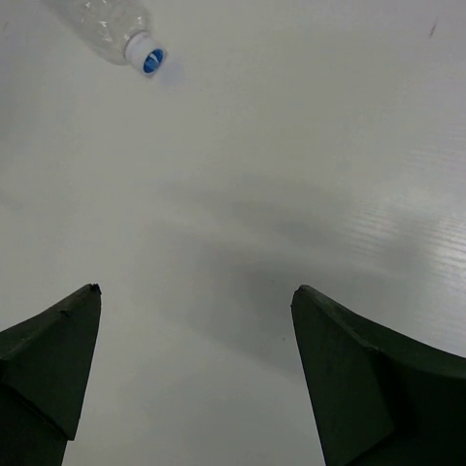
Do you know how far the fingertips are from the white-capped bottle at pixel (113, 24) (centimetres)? 34.2 centimetres from the fingertips.
